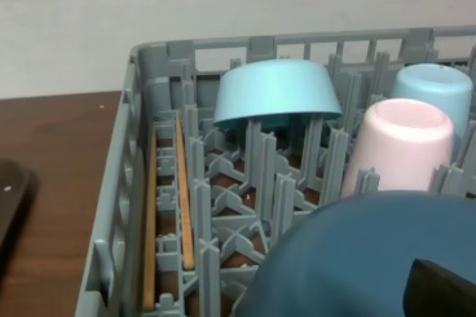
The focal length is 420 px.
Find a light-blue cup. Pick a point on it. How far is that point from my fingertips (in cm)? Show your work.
Where the fingertips would meet: at (190, 298), depth: about 9.5 cm
Light-blue cup: at (432, 83), depth: about 32.9 cm
Forward = object depth - fingertip depth = 32.9 - 9.5 = 23.4 cm
Right of the fingertips: about 19.1 cm
Down from the fingertips: about -8.3 cm
Distance = sqrt(forward^2 + right^2 + down^2) = sqrt(23.4^2 + 19.1^2 + (-8.3)^2) = 31.3 cm
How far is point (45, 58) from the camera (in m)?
0.580
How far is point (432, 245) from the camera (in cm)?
18.6
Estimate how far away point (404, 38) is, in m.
0.500
